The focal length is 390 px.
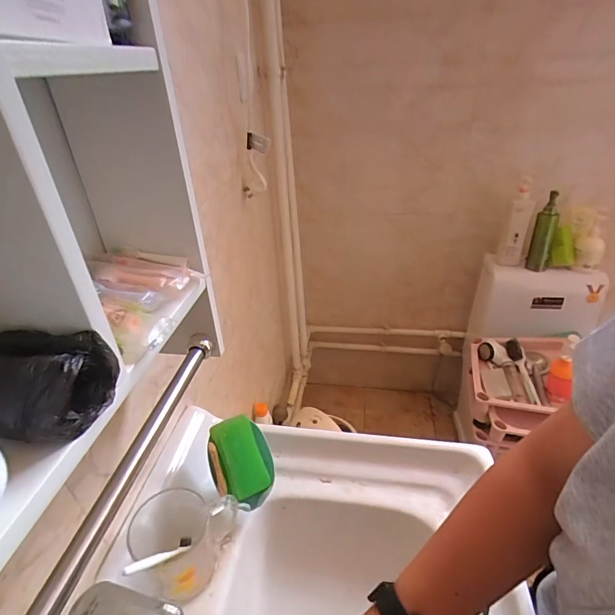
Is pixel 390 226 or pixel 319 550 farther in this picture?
pixel 390 226

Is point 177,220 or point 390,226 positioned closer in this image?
point 177,220

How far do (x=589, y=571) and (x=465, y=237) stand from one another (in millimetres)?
1274

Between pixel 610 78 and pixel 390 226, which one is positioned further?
pixel 390 226

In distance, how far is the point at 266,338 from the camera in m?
1.15

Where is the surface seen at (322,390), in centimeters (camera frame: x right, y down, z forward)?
(7.2, 39.9, 185.8)

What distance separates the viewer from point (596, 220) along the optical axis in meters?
1.17

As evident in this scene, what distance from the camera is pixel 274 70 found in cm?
91.5

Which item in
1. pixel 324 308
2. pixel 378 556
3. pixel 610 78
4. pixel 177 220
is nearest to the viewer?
pixel 177 220

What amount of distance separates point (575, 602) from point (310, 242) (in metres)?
1.32

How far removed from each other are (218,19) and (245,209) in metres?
0.34

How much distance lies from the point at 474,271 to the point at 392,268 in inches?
12.04

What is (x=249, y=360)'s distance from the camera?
961 mm

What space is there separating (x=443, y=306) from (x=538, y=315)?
1.329 ft

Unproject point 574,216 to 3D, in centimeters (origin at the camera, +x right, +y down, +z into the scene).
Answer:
(86.3, -29.5, 125.3)

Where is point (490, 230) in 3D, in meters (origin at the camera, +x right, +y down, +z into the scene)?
(0.636, -0.267, 1.354)

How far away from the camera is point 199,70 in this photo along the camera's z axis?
0.64m

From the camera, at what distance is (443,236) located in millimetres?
1488

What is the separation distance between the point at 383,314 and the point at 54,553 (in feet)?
4.64

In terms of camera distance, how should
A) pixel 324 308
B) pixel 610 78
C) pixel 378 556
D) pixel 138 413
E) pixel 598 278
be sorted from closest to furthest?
1. pixel 138 413
2. pixel 378 556
3. pixel 610 78
4. pixel 598 278
5. pixel 324 308

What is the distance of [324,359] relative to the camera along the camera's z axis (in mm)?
1800

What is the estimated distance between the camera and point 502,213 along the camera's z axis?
4.410 ft

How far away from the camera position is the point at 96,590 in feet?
1.11
